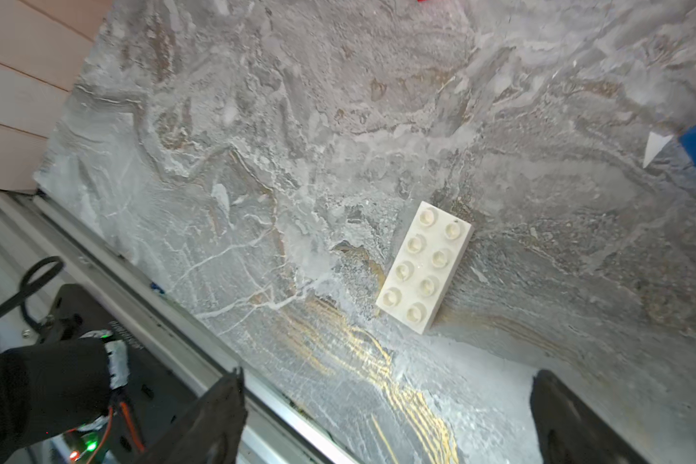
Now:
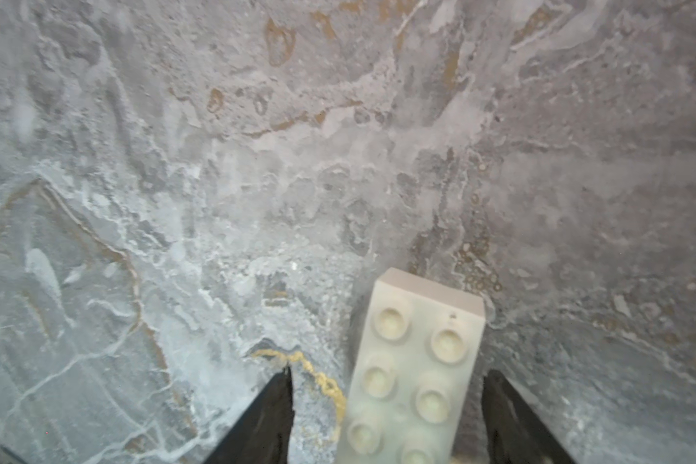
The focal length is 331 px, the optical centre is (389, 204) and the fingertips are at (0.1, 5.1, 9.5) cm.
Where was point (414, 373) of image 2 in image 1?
[433, 243]
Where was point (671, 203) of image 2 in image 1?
[561, 184]
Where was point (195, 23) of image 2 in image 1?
[335, 76]
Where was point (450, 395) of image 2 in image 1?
[449, 255]
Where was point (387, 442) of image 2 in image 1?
[414, 275]
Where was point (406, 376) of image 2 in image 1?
[428, 244]
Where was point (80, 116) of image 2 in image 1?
[262, 115]
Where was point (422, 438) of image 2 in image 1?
[431, 275]
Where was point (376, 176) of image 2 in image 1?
[417, 159]
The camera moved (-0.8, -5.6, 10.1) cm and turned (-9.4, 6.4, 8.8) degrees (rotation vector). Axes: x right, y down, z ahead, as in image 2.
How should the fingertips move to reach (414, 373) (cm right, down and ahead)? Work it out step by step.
Match in image 1: (433, 243)
Lens distortion: small
With the camera's turn undone = (433, 243) rotated by (9.4, -6.4, -8.8) degrees = (397, 184)
Shift in y = 184 - 373 = -189 px
Pixels from centre = 184 - 204 = -20 px
Depth = (focal length × move down - pixels from centre × move ahead) / shift = (331 × (-5.6) - (-20) × 10.1) / (-189) = (-1853.6 - (-202)) / (-189) = -1651.6 / (-189) = 8.7 cm
Right of the camera ≈ 0.7 cm
Down from the camera ≈ 4.2 cm
Offset = (right, down, depth) - fingertips = (0.7, 4.2, 8.7) - (0.1, 5.1, 9.5) = (0.6, -0.9, -0.8) cm
If I closed now, would that point be between the fingertips? maybe
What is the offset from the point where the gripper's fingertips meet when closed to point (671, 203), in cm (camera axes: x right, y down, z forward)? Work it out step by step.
Match in image 1: (561, 184)
Lens distortion: small
With the camera's turn undone = (561, 184) rotated by (9.4, -6.4, -8.8) degrees = (512, 108)
Shift in x = 512 - 671 = -159 px
Pixels from centre = 512 - 389 = 123 px
Depth = (focal length × move right - pixels from centre × move ahead) / shift = (331 × (-0.8) - 123 × 10.1) / (-159) = (-264.8 - 1242.3) / (-159) = -1507.1 / (-159) = 9.5 cm
Right of the camera = (x - centre x) × depth / focal length = (671 - 389) × 9.5 / 331 = 8.1 cm
Down from the camera = (y - centre y) × depth / focal length = (203 - 204) × 9.5 / 331 = 0.0 cm
Offset = (right, down, depth) - fingertips = (8.1, 0.0, 9.5) - (0.1, 5.1, 9.5) = (8.0, -5.1, 0.0) cm
If I closed now, would that point be between the fingertips? no
